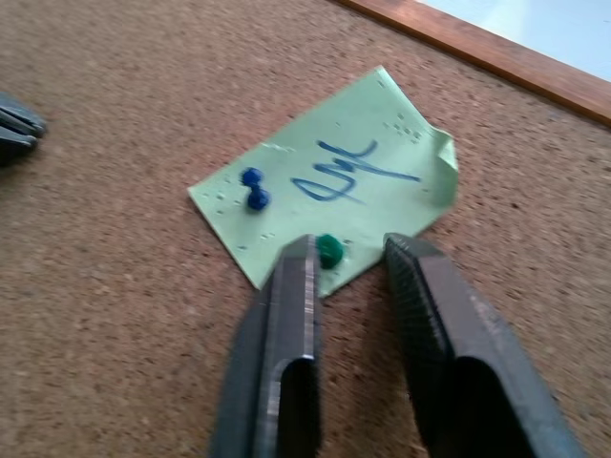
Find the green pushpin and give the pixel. column 329, row 250
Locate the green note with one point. column 335, row 182
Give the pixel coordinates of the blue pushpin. column 254, row 188
